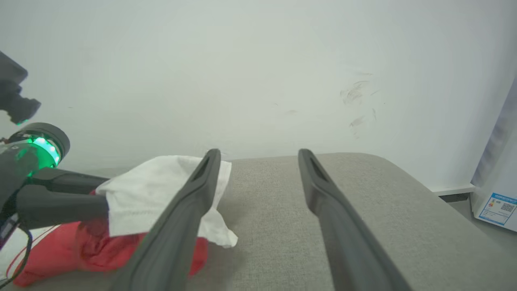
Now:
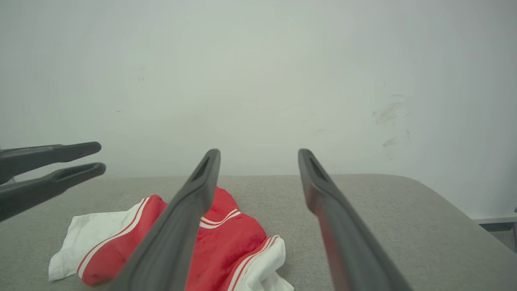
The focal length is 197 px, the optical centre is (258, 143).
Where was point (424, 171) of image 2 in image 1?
[388, 148]
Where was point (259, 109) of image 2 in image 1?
[223, 89]
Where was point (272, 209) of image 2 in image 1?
[234, 195]
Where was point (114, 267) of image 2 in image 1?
[45, 273]
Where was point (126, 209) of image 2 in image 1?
hidden
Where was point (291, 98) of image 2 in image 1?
[257, 77]
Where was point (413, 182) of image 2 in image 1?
[377, 159]
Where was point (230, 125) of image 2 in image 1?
[192, 108]
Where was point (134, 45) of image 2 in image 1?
[73, 16]
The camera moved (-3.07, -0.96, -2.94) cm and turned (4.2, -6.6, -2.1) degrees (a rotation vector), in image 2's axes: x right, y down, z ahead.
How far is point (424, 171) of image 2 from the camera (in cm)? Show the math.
Same point in image 1: (388, 148)
Lens distortion: small
Corrected for the turn = (388, 148) rotated by (-4.2, 6.6, 2.1) degrees = (424, 169)
Disparity in y = 169 - 171 = -2 px, too small to triangulate
Depth ≈ 63.0 cm
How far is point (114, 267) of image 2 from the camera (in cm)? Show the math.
Same point in image 1: (45, 273)
Lens distortion: too large to triangulate
Depth ≈ 23.9 cm
